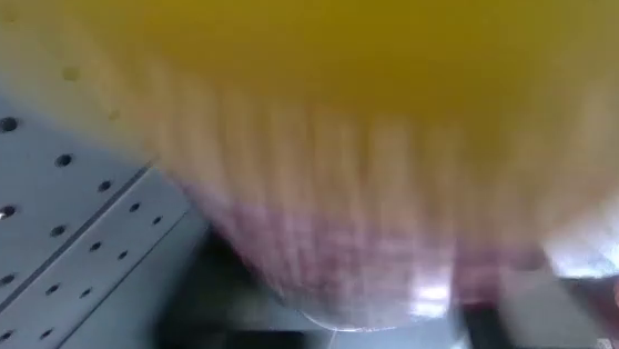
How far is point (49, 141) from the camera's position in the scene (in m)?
0.12

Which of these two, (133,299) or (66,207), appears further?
(133,299)

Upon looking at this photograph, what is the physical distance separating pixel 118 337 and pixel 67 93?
0.13m

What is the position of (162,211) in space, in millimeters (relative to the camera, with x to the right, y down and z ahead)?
(-76, 19, 190)

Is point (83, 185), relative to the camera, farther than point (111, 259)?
No

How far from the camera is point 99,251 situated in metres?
0.17

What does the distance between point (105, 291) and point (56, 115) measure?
11.3 centimetres

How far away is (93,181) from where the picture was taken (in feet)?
0.47

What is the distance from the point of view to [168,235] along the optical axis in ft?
0.66

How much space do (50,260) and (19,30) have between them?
9.3cm

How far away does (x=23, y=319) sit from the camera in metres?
0.15

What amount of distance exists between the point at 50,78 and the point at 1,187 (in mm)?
38

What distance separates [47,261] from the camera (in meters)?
0.15

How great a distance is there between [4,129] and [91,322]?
124mm

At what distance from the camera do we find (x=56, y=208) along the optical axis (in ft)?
0.44

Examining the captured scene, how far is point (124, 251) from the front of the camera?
0.19m

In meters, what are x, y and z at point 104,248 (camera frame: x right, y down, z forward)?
(-0.095, 0.034, 0.170)

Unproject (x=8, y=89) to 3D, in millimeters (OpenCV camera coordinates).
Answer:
(-82, -23, 100)

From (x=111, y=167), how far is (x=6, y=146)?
0.04 m

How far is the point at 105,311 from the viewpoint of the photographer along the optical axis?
0.622 ft
